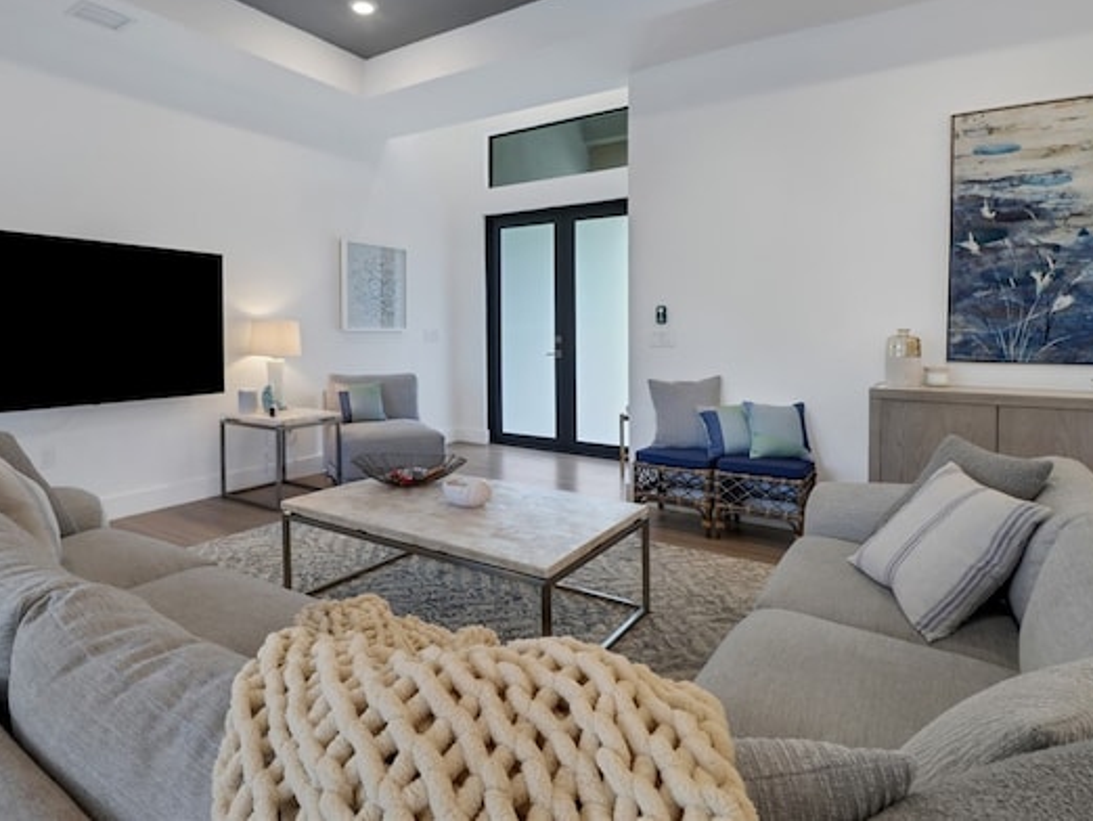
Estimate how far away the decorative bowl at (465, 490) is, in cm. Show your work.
Endpoints: (441, 490), (490, 493)
Physical size ~ 20.3 cm
Apparent size = sqrt((490 - 441)**2 + (493 - 490)**2) = 49 px
Focal length ~ 660 px
Distance from the camera = focal length * physical size / apparent size = 660 * 20.3 / 49 = 273.4 cm
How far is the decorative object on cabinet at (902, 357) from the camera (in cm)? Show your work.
Endpoints: (904, 328), (904, 387)
Physical size ~ 30.6 cm
Apparent size = 387 - 328 = 59 px
Distance from the camera = focal length * physical size / apparent size = 660 * 30.6 / 59 = 342.3 cm
